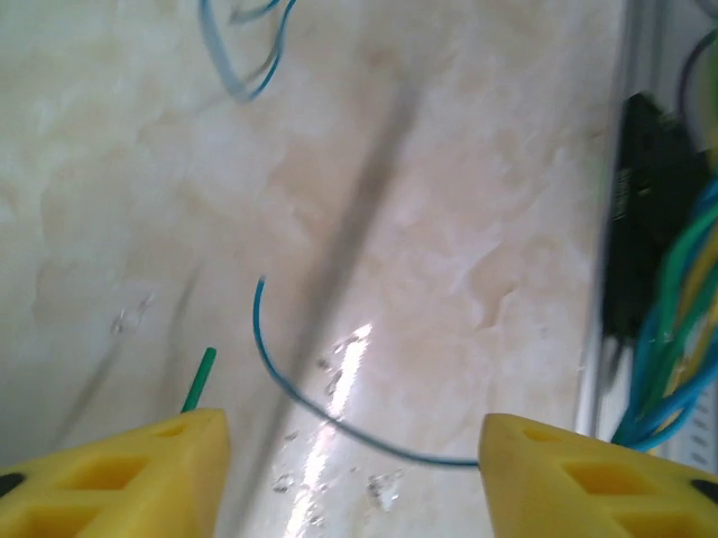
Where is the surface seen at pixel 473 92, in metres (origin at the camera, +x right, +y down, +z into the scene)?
(0.070, -0.104, 0.252)

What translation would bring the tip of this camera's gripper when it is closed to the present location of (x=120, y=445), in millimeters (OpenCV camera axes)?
(-40, -5, -20)

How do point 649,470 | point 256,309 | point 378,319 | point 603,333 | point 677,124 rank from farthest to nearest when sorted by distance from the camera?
point 677,124 → point 603,333 → point 378,319 → point 256,309 → point 649,470

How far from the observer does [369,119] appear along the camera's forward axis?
21.2 cm

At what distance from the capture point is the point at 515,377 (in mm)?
218

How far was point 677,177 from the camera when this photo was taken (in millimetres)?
268

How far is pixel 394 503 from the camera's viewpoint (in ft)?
0.570

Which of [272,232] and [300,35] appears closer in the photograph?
[272,232]

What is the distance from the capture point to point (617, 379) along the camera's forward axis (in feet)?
0.836

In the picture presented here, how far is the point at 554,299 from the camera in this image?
0.802 ft

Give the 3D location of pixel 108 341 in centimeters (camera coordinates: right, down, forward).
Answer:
(-7.8, 2.2, 14.1)

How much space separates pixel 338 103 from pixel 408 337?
11.2 cm

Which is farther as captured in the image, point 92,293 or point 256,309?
point 256,309

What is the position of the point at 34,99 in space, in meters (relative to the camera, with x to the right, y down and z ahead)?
(-0.107, -0.058, 0.146)

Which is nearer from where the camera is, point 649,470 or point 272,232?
point 649,470

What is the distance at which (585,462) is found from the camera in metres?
0.071

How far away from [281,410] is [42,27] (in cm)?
16.0

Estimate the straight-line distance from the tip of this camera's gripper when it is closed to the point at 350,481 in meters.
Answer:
0.087

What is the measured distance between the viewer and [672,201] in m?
0.268

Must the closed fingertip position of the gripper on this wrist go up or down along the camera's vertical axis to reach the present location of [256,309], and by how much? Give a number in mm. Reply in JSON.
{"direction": "up", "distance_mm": 20}

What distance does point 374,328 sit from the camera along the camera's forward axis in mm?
187

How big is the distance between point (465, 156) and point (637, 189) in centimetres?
13.7

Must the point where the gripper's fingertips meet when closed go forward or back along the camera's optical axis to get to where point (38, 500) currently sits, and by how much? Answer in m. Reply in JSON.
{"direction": "back", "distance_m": 0.035}

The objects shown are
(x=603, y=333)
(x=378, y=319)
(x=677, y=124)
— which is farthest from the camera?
(x=677, y=124)

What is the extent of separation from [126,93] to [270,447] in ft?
0.458

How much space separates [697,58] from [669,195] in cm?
24.6

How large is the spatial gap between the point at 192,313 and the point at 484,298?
0.138 m
